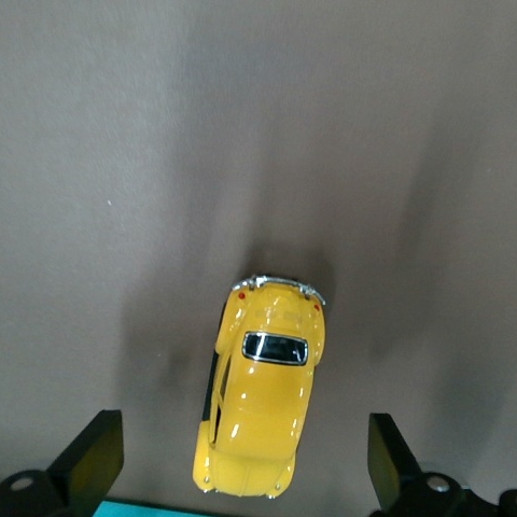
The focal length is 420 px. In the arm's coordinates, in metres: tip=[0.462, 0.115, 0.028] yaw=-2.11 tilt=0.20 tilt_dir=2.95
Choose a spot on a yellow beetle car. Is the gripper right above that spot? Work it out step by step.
Yellow beetle car: pixel (262, 393)
Going straight down, the gripper lands at: (247, 414)
Error right in the picture ≈ 0.006 m
Error up in the picture ≈ 0.009 m
Picture right, in the arm's axes = (cos(yaw), sin(yaw)) = (cos(-2.11), sin(-2.11)) = (-0.513, -0.858)
Picture up, in the arm's axes = (-sin(yaw), cos(yaw)) = (0.858, -0.513)
Move = error right · picture right + error up · picture up = 0.006 · (-0.513, -0.858) + 0.009 · (0.858, -0.513) = (0.005, -0.010) m
Target = tip + move = (0.462, 0.115) + (0.005, -0.010) = (0.467, 0.105) m
Distance to move = √(0.005² + (-0.010)²) = 0.011 m
Lined up (within 0.02 m)? 0.011 < 0.02, so yes
